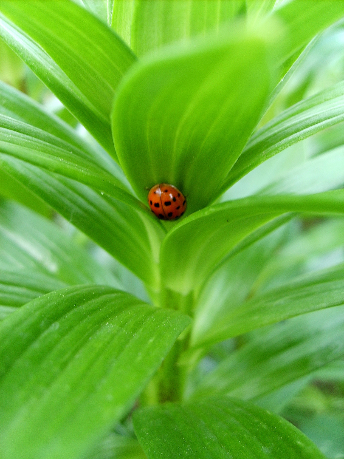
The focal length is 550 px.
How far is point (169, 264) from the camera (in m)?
0.090
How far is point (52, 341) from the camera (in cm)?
6.9
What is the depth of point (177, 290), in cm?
9.6
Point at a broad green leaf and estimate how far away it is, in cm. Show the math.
Position in the image: (190, 113)
Opposite edges: (133, 188), (257, 32)
Apparent size = sqrt((257 - 133)**2 + (188 - 32)**2) = 199 px
True size ~ 2.4 cm
Depth = focal length * true size / apparent size = 550 * 2.4 / 199 = 6.6 cm
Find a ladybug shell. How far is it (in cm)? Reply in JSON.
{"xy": [166, 201], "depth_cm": 8.1}
